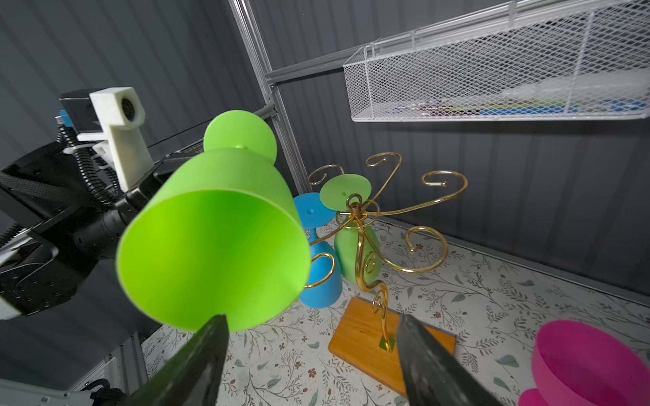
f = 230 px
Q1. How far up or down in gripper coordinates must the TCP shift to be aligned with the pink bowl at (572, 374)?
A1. 22.0 cm down

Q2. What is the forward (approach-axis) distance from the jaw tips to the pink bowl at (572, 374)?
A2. 9.4 cm

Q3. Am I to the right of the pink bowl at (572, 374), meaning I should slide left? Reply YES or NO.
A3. NO

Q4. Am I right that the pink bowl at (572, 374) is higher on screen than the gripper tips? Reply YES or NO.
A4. NO

